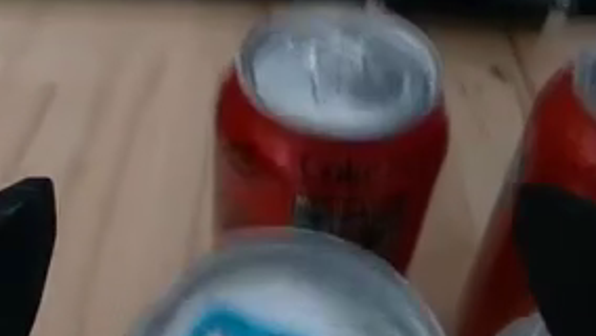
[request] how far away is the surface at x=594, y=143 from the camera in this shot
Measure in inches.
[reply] 6.9
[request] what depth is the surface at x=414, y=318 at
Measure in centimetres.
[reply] 11.5
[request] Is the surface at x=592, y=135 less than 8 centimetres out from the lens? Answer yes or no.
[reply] no
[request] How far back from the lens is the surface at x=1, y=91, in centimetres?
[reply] 34.6
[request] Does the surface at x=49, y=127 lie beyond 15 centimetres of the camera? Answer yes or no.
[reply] yes
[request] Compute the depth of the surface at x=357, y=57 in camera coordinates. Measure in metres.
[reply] 0.179
